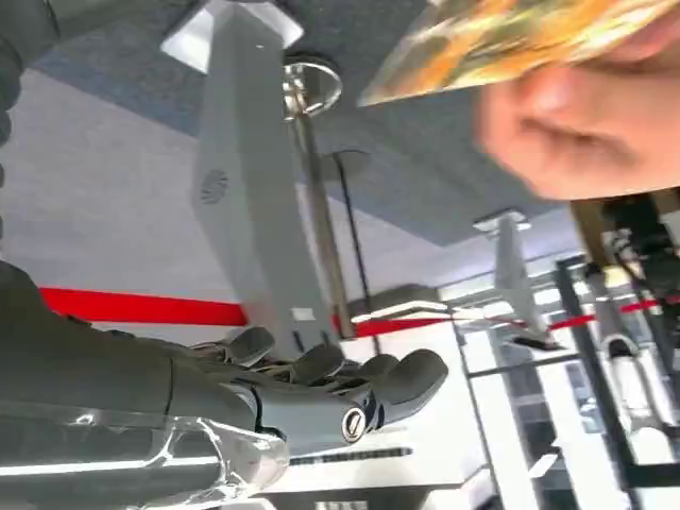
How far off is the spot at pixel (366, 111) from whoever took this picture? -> 1895 mm
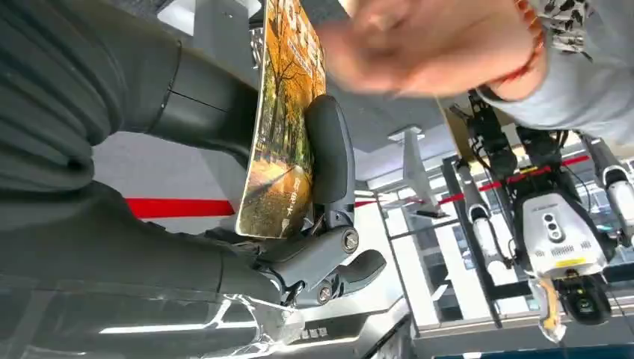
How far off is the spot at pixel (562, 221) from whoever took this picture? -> 1488 mm
